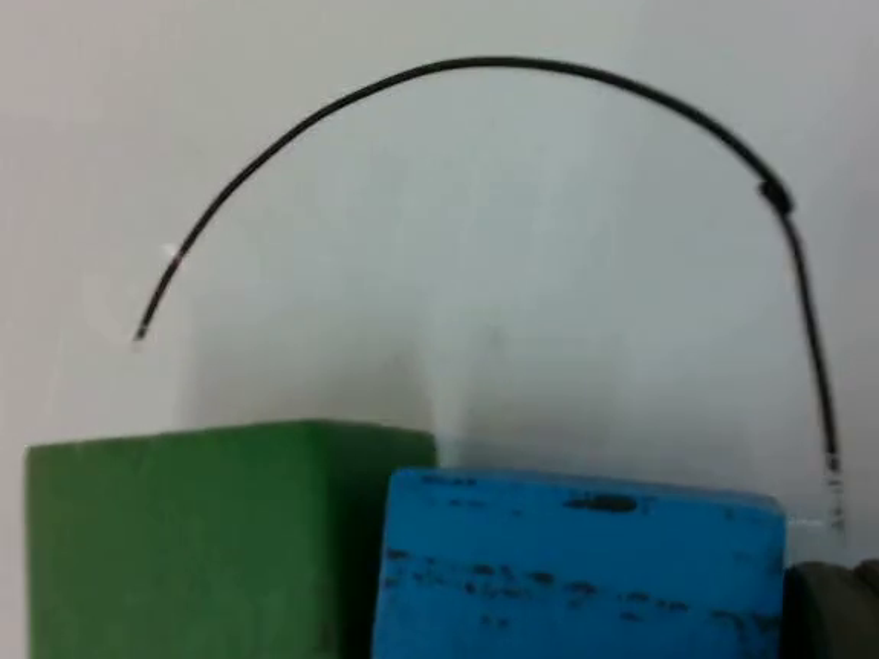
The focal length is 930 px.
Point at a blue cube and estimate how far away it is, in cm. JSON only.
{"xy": [581, 612], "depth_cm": 11.2}
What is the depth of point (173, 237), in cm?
19.6
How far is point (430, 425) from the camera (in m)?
0.18
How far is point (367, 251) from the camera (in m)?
0.18
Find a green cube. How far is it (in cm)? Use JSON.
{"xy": [184, 581], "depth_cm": 12.9}
